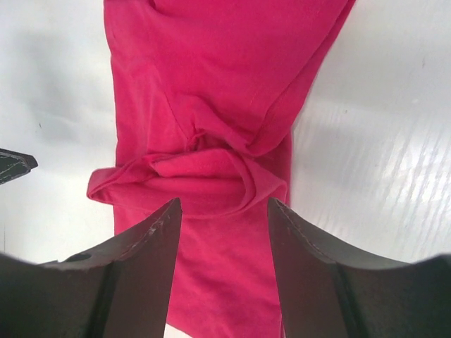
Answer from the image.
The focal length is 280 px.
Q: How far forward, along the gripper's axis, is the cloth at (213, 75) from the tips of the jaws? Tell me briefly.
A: Approximately 119mm.
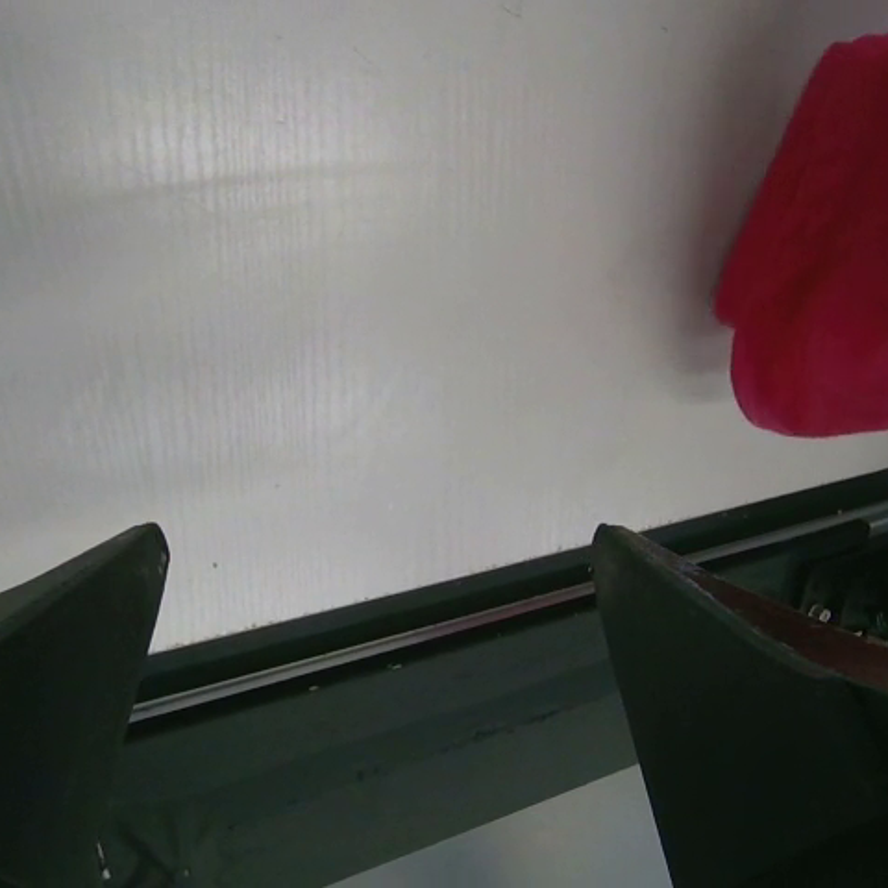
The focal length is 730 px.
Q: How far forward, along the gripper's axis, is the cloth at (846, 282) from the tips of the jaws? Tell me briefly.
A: Approximately 141mm.
